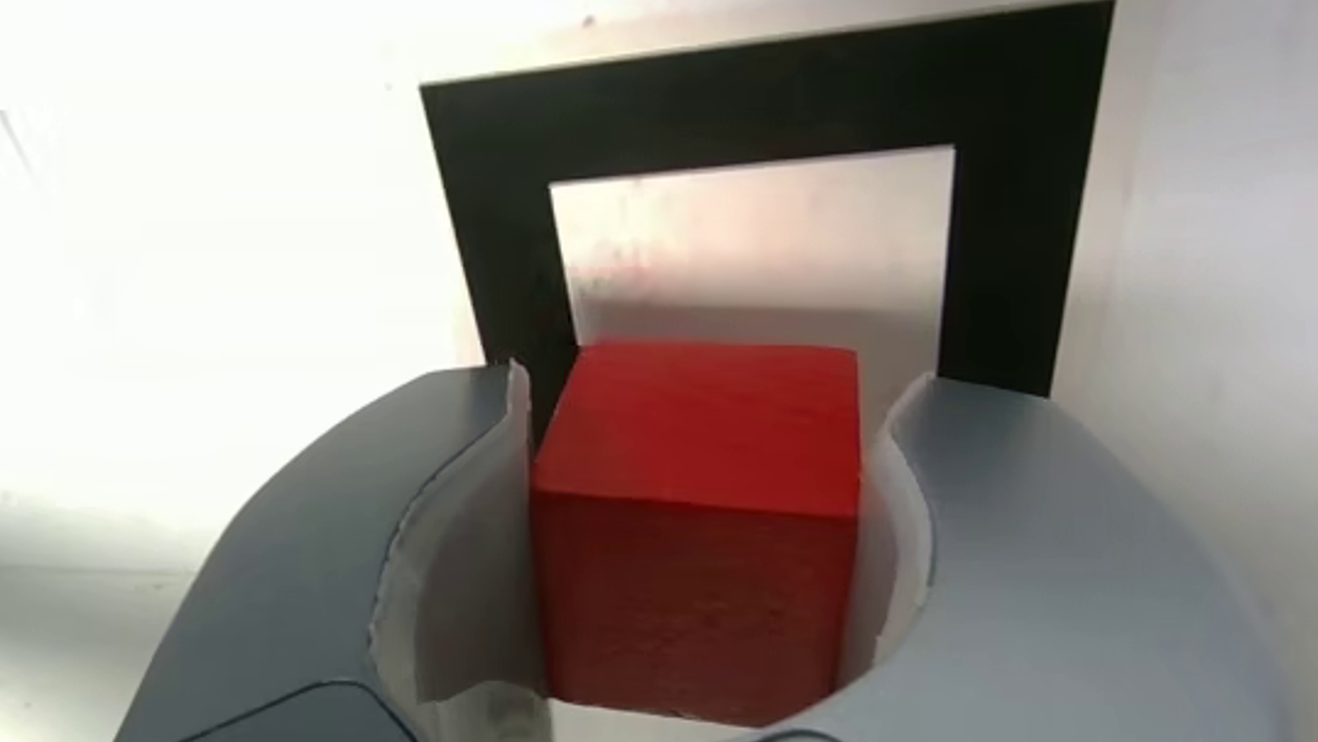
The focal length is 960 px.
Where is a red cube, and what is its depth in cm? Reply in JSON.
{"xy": [694, 517], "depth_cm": 11.3}
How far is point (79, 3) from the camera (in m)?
0.154
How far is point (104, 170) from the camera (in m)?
0.173
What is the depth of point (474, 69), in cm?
14.7
